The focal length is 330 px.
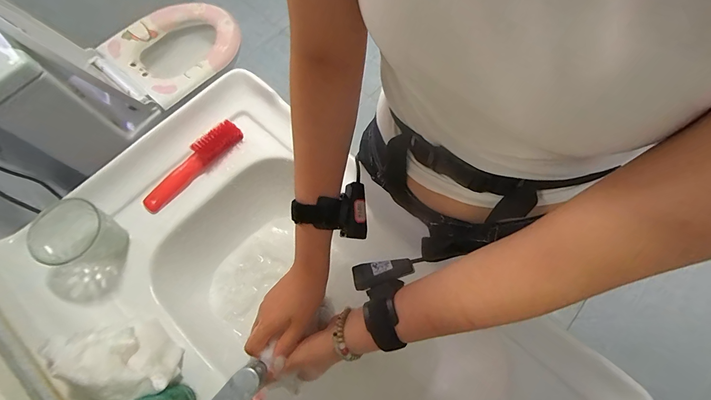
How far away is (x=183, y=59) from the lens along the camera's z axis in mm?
1146

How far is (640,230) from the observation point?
0.192 meters

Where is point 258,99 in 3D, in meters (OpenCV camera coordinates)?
(-0.170, -0.177, 0.581)

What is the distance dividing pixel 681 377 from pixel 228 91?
115.2cm

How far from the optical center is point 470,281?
0.977ft

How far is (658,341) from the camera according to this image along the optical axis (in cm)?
85.5

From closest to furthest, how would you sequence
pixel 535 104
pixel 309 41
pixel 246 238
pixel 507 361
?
1. pixel 535 104
2. pixel 309 41
3. pixel 507 361
4. pixel 246 238

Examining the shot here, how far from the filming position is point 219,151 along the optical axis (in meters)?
0.555

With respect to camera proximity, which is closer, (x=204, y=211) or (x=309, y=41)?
(x=309, y=41)

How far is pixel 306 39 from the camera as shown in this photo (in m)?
0.303

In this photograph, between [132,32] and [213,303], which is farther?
[132,32]

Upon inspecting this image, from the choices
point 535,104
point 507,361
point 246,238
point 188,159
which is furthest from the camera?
point 246,238

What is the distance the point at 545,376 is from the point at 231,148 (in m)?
0.598

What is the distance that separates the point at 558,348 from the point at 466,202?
0.295 meters

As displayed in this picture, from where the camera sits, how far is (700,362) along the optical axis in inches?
28.93

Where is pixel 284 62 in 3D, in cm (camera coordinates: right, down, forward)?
(-34.4, -66.7, 160.7)

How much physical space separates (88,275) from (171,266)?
10.9cm

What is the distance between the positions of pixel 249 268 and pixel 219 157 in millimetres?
203

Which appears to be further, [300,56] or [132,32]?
[132,32]

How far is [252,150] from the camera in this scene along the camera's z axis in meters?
0.578

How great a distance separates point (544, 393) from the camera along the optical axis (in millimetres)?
462

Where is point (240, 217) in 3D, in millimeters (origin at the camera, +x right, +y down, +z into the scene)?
(-206, 32, 593)

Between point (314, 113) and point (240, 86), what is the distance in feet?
1.000
